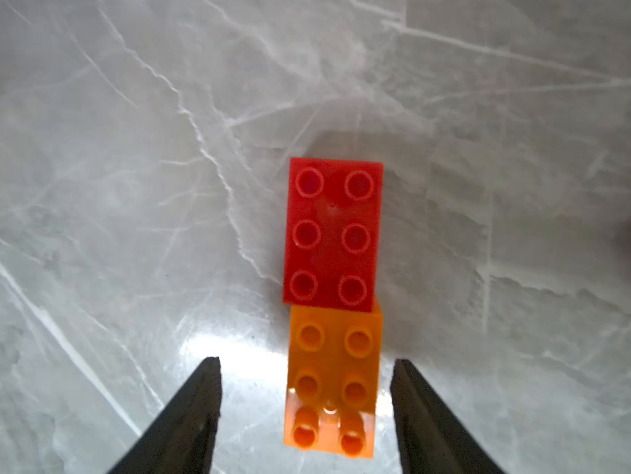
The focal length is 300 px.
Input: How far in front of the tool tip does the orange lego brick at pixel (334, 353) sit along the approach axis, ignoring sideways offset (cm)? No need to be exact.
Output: About 1 cm
